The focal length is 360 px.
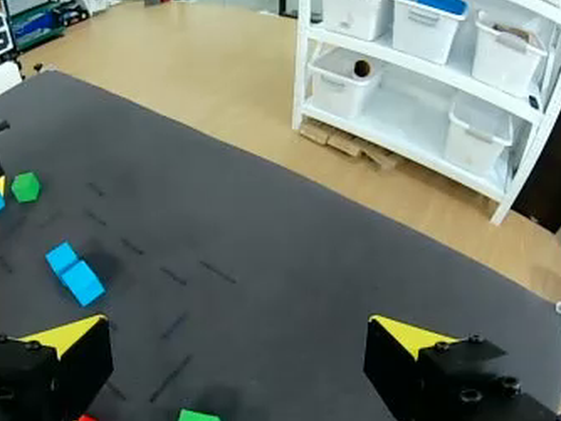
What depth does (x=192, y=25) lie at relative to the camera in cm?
286.4

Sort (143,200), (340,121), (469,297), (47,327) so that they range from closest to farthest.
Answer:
(47,327) → (469,297) → (143,200) → (340,121)

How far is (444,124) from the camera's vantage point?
161.9 cm

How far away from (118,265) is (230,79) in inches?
79.15

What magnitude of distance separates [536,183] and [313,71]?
1.171 m

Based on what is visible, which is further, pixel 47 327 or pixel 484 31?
pixel 484 31

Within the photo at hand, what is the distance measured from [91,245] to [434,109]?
5.858 ft

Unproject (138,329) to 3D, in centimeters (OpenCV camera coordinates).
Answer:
(-13.6, 11.8, 31.2)

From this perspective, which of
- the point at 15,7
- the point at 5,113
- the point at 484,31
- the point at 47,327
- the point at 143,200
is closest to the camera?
the point at 47,327

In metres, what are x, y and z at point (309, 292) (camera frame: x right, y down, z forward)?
(0.031, 0.084, 0.356)

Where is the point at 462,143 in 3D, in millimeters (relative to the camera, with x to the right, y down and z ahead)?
(781, -277, 1355)

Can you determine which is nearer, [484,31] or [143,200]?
[143,200]

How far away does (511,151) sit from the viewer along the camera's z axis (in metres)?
1.451

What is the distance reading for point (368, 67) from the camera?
1360mm

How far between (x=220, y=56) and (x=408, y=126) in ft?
4.958

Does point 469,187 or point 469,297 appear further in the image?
point 469,187

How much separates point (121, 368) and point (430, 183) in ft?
5.166

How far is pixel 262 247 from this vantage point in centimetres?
39.4

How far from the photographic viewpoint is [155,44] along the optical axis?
254.9cm

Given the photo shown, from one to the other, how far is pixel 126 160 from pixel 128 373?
0.319 meters

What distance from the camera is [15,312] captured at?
0.989ft

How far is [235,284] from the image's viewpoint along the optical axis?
35.8 centimetres

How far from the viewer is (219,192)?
17.66 inches
